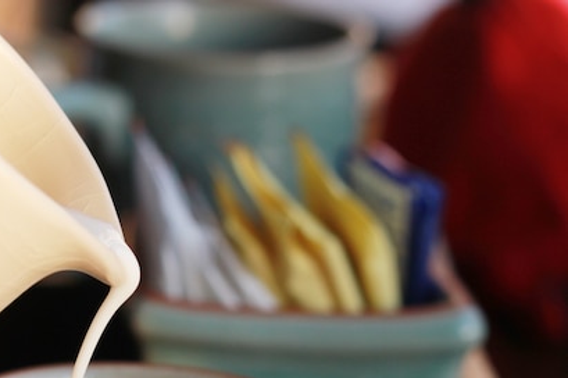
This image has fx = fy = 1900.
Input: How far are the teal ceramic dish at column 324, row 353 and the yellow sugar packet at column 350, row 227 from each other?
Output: approximately 4.9 centimetres
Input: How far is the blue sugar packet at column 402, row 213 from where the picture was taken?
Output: approximately 52.7 centimetres
